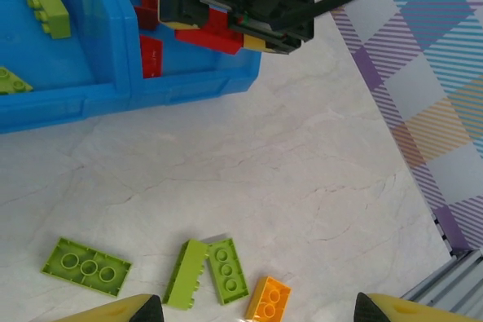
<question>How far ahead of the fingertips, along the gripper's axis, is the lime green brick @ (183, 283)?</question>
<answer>15.6 centimeters</answer>
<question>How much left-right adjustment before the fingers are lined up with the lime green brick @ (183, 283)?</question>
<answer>6.6 centimeters to the left</answer>
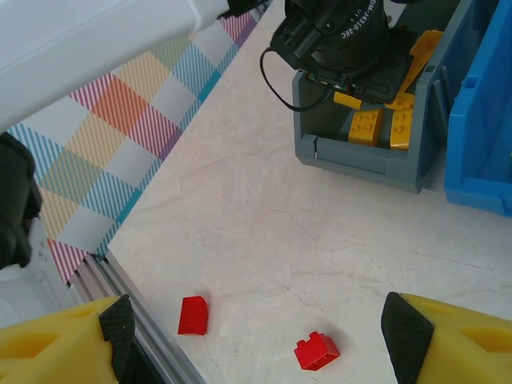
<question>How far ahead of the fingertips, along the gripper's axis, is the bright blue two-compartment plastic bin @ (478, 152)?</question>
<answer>20.2 centimeters</answer>
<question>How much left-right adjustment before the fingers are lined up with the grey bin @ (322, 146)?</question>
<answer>8.0 centimeters to the right</answer>
